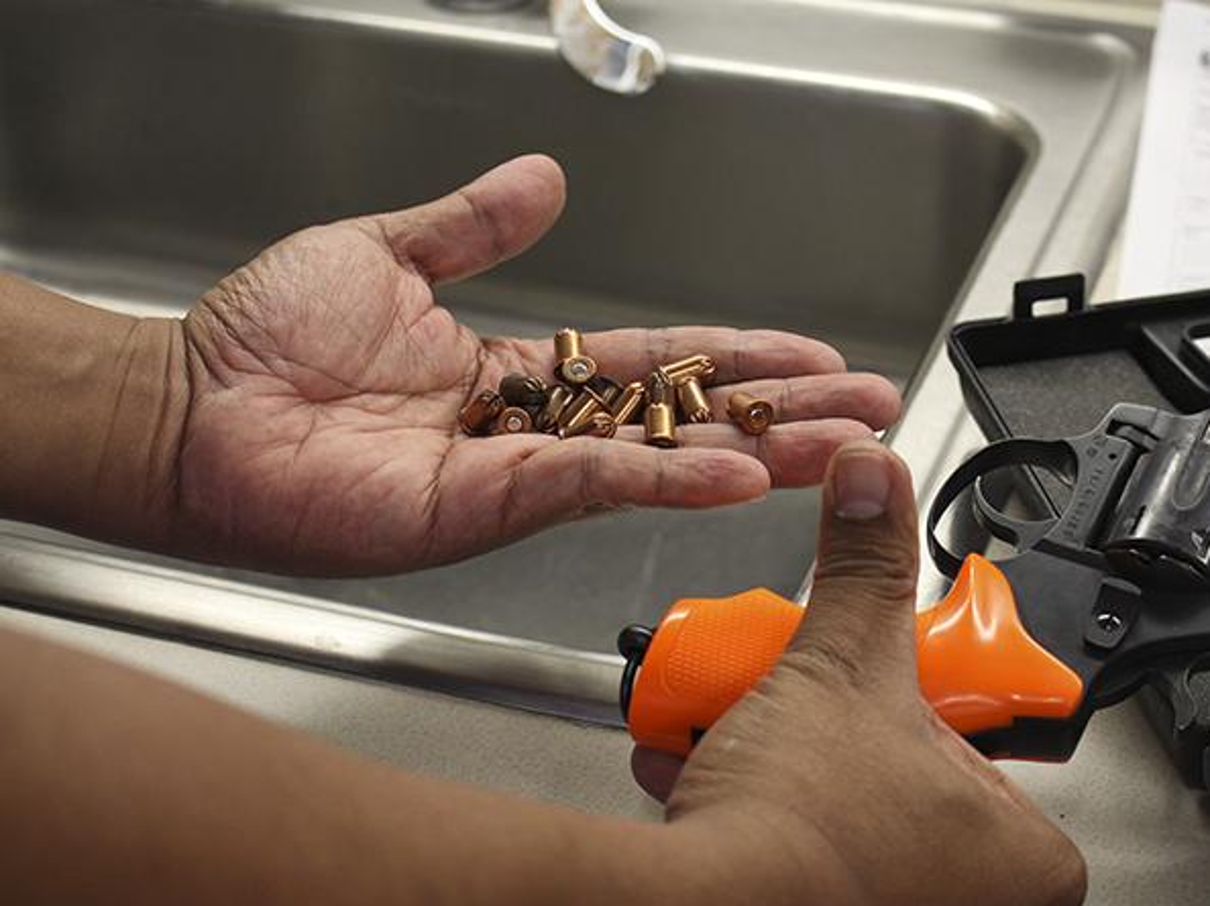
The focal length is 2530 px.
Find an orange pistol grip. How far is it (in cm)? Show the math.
Pixel: (764, 626)
Edges: (642, 670), (1066, 666)
Size in pixels = √((1066 − 642)² + (670 − 666)²) = 424 px
Actual size ≈ 9.3 cm
Distance = focal length × actual size / size in pixels = 2530 × 9.3 / 424 = 55.5 cm
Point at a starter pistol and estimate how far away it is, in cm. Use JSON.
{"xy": [1060, 585], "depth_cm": 58.0}
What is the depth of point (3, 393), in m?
0.67
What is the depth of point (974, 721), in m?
0.56
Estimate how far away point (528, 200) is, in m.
0.72
